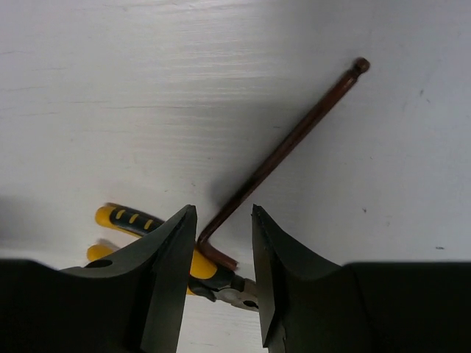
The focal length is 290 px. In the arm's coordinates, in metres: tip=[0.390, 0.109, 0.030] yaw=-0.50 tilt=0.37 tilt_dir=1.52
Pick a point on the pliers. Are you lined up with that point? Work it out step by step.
Pliers: at (215, 282)
Spot straight below the gripper: (230, 192)
Error right in the image ≈ -0.009 m
Error up in the image ≈ -0.067 m
Image right, in the arm's axes = (cos(yaw), sin(yaw)) = (cos(-0.50), sin(-0.50)) = (0.878, -0.479)
Image up, in the arm's axes = (-sin(yaw), cos(yaw)) = (0.479, 0.878)
Move = error right * image right + error up * image up = -0.009 * (0.878, -0.479) + (-0.067) * (0.479, 0.878) = (-0.040, -0.055) m
New position = tip + move = (0.390, 0.109) + (-0.040, -0.055) = (0.350, 0.054) m
Distance to move = sqrt((-0.040)^2 + (-0.055)^2) = 0.068 m
Lined up (within 0.02 m)? 0.068 >= 0.02, so no
